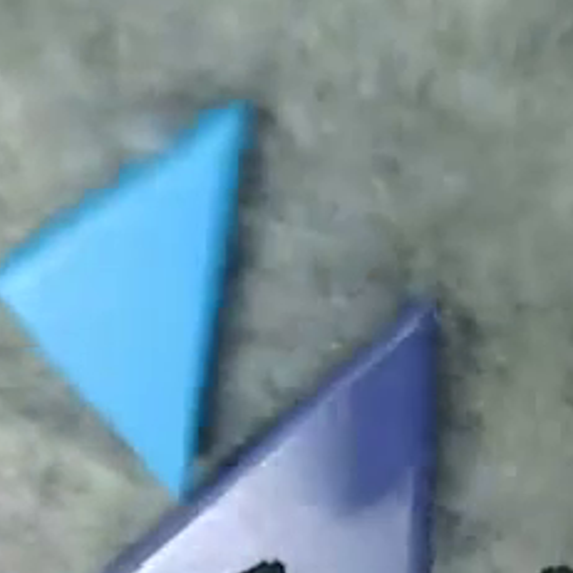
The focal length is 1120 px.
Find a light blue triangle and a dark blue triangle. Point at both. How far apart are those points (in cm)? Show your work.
Light blue triangle: at (117, 284), depth ≈ 12.1 cm
Dark blue triangle: at (333, 494), depth ≈ 13.3 cm
Difference across the image ≈ 3.3 cm
Depth difference = 13.3 − 12.1 = 1.2 cm
Total distance = √(difference across the image² + depth difference²) = √(3.3² + 1.2²) = 3.5 cm
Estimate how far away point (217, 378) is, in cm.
13.4
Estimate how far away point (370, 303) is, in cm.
12.9
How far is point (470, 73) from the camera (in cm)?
11.4
